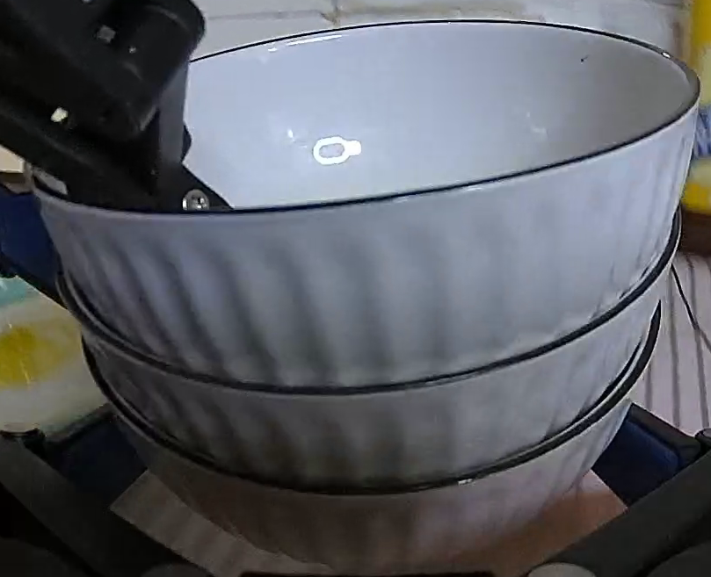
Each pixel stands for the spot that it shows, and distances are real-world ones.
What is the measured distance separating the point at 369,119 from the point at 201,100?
0.134 feet

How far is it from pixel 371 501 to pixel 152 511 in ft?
0.49

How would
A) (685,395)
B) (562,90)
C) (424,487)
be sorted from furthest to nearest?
1. (685,395)
2. (562,90)
3. (424,487)

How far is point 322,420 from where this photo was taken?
75mm

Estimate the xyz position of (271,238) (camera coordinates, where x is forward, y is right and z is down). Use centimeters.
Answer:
(6.2, -0.8, -0.5)

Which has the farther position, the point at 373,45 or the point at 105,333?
the point at 373,45

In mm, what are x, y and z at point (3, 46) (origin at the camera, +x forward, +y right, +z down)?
(67, -43, -28)

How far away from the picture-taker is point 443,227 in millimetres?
62

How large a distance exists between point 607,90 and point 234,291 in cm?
9.3

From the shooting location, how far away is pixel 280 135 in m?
0.15

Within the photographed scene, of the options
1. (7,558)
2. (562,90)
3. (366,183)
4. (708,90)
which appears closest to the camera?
(7,558)

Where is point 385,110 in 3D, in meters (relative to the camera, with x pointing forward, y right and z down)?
(0.155, 0.007, -0.043)

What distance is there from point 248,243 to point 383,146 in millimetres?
100

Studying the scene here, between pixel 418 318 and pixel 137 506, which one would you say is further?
pixel 137 506

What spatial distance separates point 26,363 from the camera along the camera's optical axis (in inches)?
10.29

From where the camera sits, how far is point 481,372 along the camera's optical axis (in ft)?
0.24

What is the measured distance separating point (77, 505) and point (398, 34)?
0.12 metres

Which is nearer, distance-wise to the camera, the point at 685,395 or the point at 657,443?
the point at 657,443

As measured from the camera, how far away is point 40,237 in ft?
0.47

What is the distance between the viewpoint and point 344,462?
80mm

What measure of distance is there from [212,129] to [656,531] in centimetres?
12.2

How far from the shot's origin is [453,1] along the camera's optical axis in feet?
1.38

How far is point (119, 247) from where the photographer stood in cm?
6.9
